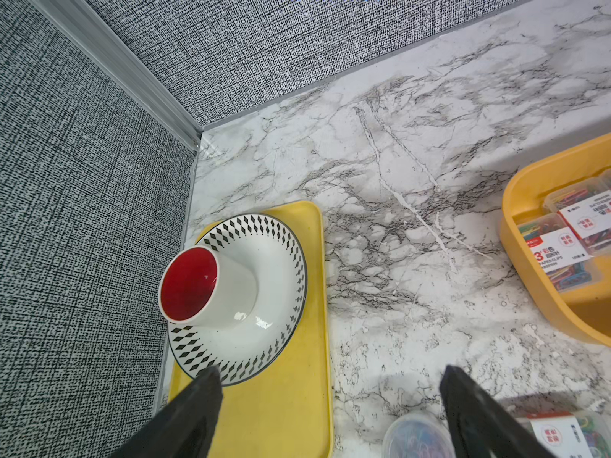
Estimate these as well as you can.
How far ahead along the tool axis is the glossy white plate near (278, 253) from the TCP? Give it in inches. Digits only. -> 9.2
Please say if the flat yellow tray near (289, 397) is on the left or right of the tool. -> left
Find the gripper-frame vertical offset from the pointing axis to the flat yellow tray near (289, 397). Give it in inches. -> down by 7.7
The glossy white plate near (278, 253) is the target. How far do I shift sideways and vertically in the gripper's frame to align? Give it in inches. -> left by 2.6 / down by 3.6
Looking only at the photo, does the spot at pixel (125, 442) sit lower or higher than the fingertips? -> lower
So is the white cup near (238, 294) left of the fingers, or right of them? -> left
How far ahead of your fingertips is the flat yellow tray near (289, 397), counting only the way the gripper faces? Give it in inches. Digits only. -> 4.6
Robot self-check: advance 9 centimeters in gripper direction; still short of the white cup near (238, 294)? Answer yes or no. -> yes
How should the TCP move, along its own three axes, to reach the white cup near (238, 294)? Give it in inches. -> left by 4.1 / down by 4.2 / forward by 6.9
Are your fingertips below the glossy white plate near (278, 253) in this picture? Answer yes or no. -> yes
